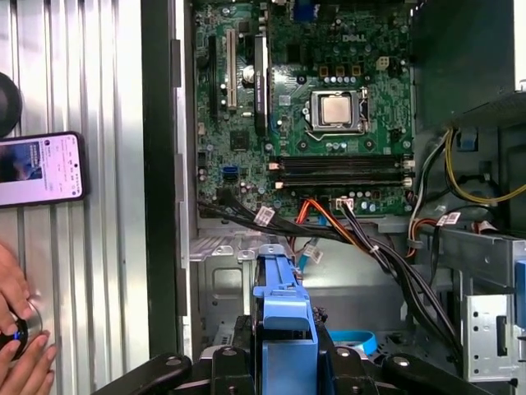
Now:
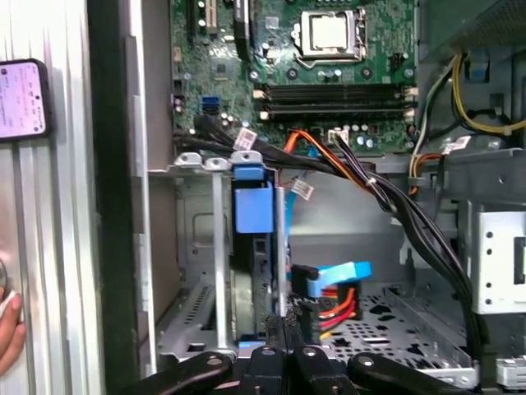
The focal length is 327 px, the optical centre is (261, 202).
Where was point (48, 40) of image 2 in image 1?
[85, 113]
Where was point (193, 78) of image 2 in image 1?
[215, 149]
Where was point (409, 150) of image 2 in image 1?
[408, 212]
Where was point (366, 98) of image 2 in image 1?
[369, 167]
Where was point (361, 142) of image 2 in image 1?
[364, 207]
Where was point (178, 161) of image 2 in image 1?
[214, 252]
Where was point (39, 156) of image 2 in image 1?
[74, 215]
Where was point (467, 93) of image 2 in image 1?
[458, 160]
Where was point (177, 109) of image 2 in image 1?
[201, 178]
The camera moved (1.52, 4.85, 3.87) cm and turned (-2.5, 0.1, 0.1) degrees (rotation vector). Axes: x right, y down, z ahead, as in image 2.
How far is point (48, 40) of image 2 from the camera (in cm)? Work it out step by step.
In image 1: (85, 113)
Lens distortion: small
Corrected for the turn = (85, 113) rotated by (2.5, -0.1, -0.1) degrees = (82, 98)
Disparity in y = 98 - 40 = 58 px
Pixels from centre = 98 - 202 = -104 px
Depth = (focal length * move down - pixels from centre * move ahead) / disparity = (327 * 4.85 - (-104) * 3.87) / 58 = (1585.95 - (-402.48)) / 58 = 1988.43 / 58 = 34.3 cm
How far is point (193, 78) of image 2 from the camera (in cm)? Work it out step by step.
In image 1: (215, 149)
Lens distortion: small
Corrected for the turn = (215, 149) rotated by (2.5, -0.1, -0.1) degrees = (214, 134)
Disparity in y = 134 - 78 = 56 px
Pixels from centre = 134 - 202 = -68 px
Depth = (focal length * move down - pixels from centre * move ahead) / disparity = (327 * 4.85 - (-68) * 3.87) / 56 = (1585.95 - (-263.16)) / 56 = 1849.11 / 56 = 33.0 cm
